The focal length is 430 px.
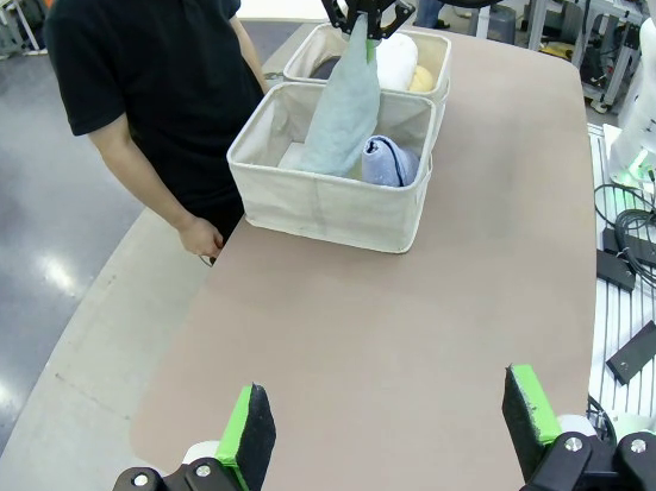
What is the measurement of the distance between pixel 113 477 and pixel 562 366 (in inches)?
57.22

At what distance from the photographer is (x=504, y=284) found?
0.613 metres

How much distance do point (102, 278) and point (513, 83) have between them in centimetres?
174.4

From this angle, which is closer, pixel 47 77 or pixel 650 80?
pixel 650 80

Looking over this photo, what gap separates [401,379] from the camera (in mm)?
546

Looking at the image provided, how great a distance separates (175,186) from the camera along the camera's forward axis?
0.857 metres

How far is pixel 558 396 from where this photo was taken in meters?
0.506

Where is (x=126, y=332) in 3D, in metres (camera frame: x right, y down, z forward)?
(-0.807, 0.340, 1.578)

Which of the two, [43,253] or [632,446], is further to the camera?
[43,253]

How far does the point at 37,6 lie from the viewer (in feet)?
10.773

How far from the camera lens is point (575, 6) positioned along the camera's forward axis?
2.070 meters

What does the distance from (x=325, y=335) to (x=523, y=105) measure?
675 millimetres

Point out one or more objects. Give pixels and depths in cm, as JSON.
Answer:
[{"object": "yellow roll", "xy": [423, 79], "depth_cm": 83.4}]

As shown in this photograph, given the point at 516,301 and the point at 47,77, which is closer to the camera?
the point at 516,301

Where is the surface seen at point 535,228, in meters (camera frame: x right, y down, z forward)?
(0.346, -0.030, 0.668)

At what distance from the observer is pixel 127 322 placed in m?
1.604

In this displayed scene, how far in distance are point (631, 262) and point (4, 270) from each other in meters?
2.611

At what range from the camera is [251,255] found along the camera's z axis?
67.9 centimetres
